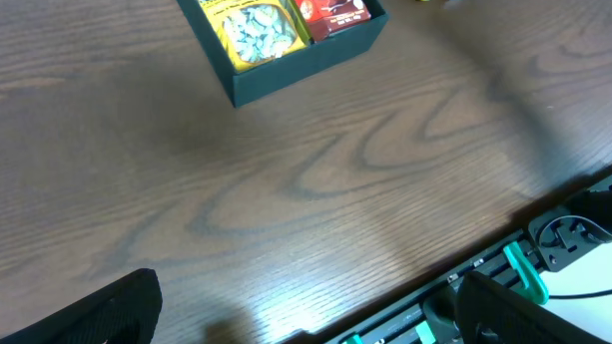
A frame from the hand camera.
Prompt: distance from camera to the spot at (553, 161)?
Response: About 18.6 inches

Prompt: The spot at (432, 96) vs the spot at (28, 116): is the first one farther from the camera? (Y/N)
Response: Y

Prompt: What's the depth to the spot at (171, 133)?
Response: About 15.0 inches

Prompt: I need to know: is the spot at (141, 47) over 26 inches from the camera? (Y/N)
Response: N

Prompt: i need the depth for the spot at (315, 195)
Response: About 15.6 inches

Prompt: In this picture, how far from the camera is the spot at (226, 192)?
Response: About 14.9 inches

